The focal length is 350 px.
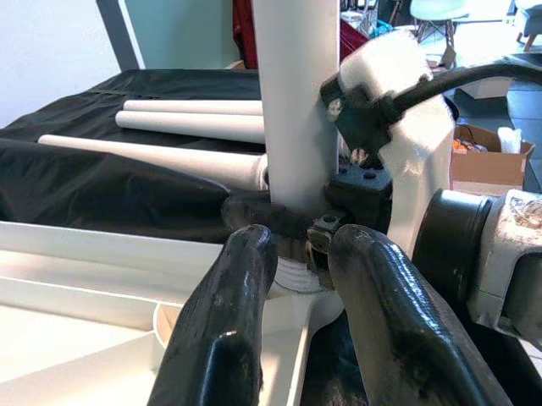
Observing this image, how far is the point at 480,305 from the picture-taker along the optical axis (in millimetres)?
139

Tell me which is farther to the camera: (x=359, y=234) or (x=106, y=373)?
(x=106, y=373)

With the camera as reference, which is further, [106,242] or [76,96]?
[76,96]

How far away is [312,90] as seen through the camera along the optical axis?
15.5 cm

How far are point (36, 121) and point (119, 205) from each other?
1.248 ft

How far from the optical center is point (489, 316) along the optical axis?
0.138m

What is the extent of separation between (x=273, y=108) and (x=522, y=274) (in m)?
0.123

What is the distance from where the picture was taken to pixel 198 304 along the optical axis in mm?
67

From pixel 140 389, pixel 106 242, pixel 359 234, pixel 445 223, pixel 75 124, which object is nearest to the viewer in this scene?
pixel 359 234

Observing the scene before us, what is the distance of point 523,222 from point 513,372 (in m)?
0.113

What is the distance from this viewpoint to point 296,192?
0.182m

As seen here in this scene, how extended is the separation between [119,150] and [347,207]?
1.046 ft

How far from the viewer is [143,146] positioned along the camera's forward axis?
0.387 metres

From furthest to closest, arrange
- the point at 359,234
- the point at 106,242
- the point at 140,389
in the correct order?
1. the point at 106,242
2. the point at 140,389
3. the point at 359,234

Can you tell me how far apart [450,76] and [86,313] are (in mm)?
242

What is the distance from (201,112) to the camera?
1.604 feet

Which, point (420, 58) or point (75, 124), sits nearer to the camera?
point (420, 58)

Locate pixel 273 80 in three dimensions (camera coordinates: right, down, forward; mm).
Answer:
(0, -56, 159)

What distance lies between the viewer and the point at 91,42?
0.775 metres

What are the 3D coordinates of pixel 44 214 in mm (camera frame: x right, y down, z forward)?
(-215, 11, 320)

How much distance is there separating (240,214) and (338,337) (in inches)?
3.68

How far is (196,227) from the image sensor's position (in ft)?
0.958

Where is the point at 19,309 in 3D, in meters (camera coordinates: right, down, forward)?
(-0.172, 0.072, 0.230)
